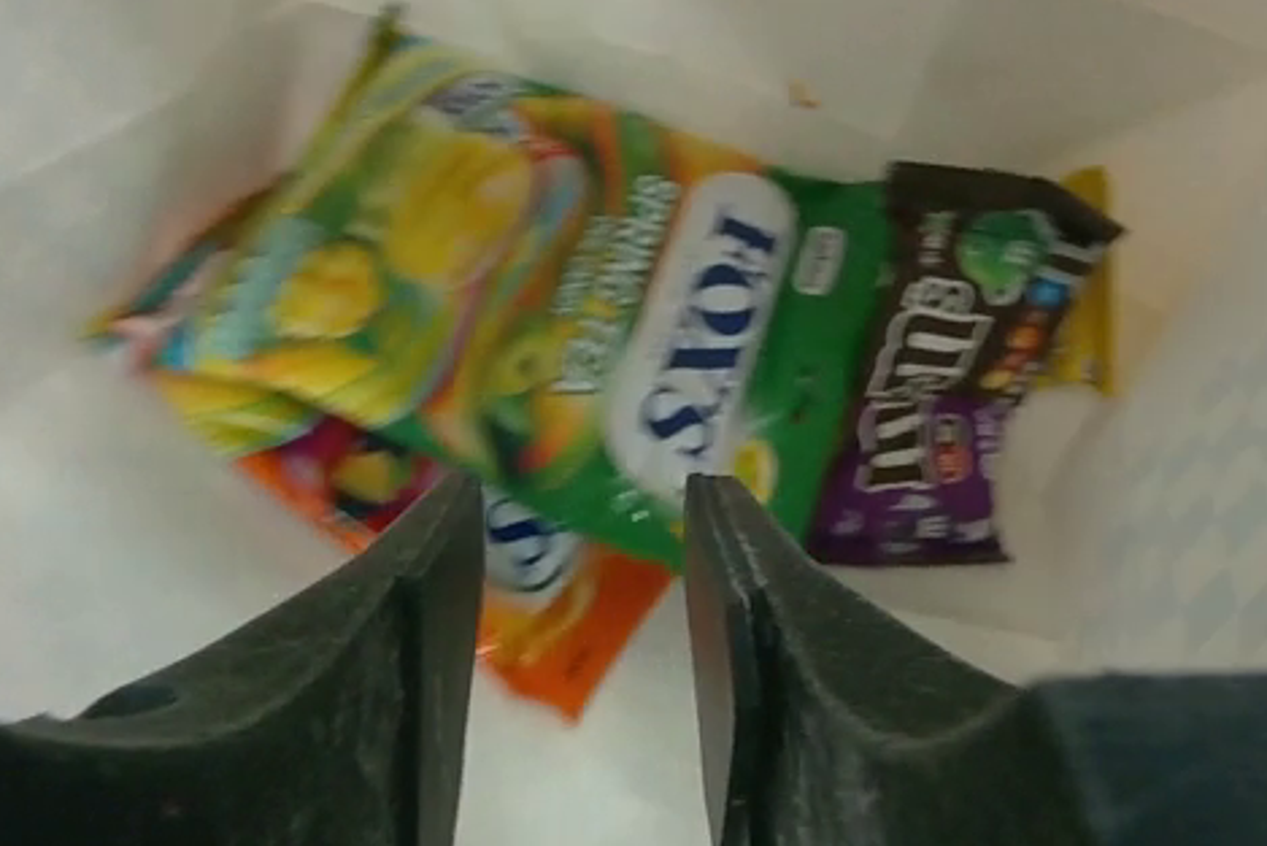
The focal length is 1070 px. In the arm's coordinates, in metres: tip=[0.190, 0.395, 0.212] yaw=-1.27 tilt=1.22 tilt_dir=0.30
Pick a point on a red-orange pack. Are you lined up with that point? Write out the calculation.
Red-orange pack: at (544, 628)
Spot straight below the gripper: (592, 610)
Offset right in the picture: about -0.012 m
Offset up in the picture: about -0.005 m
Picture right, in the arm's axes = (cos(yaw), sin(yaw)) = (cos(-1.27), sin(-1.27)) = (0.296, -0.955)
Picture up, in the arm's axes = (-sin(yaw), cos(yaw)) = (0.955, 0.296)
Move = offset right * picture right + offset up * picture up = -0.012 * (0.296, -0.955) + (-0.005) * (0.955, 0.296) = (-0.008, 0.010) m
Goal = tip + move = (0.190, 0.395) + (-0.008, 0.010) = (0.182, 0.405) m
Length of the move = sqrt((-0.008)^2 + 0.010^2) = 0.013 m
Lined up (within 0.02 m)? 0.013 < 0.02, so yes
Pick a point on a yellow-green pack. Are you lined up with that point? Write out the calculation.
Yellow-green pack: at (536, 306)
Spot straight below the gripper: (592, 610)
Offset right in the picture: about -0.015 m
Offset up in the picture: about 0.075 m
Picture right, in the arm's axes = (cos(yaw), sin(yaw)) = (cos(-1.27), sin(-1.27)) = (0.296, -0.955)
Picture up, in the arm's axes = (-sin(yaw), cos(yaw)) = (0.955, 0.296)
Move = offset right * picture right + offset up * picture up = -0.015 * (0.296, -0.955) + 0.075 * (0.955, 0.296) = (0.067, 0.037) m
Goal = tip + move = (0.190, 0.395) + (0.067, 0.037) = (0.257, 0.432) m
Length of the move = sqrt(0.067^2 + 0.037^2) = 0.077 m
Lined up (within 0.02 m)? 0.077 >= 0.02, so no
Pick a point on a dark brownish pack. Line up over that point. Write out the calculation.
Dark brownish pack: at (954, 404)
Spot straight below the gripper: (592, 610)
Offset right in the picture: about 0.104 m
Offset up in the picture: about 0.058 m
Picture right, in the arm's axes = (cos(yaw), sin(yaw)) = (cos(-1.27), sin(-1.27)) = (0.296, -0.955)
Picture up, in the arm's axes = (-sin(yaw), cos(yaw)) = (0.955, 0.296)
Move = offset right * picture right + offset up * picture up = 0.104 * (0.296, -0.955) + 0.058 * (0.955, 0.296) = (0.086, -0.082) m
Goal = tip + move = (0.190, 0.395) + (0.086, -0.082) = (0.276, 0.313) m
Length of the move = sqrt(0.086^2 + (-0.082)^2) = 0.119 m
Lined up already (within 0.02 m)? 0.119 >= 0.02, so no
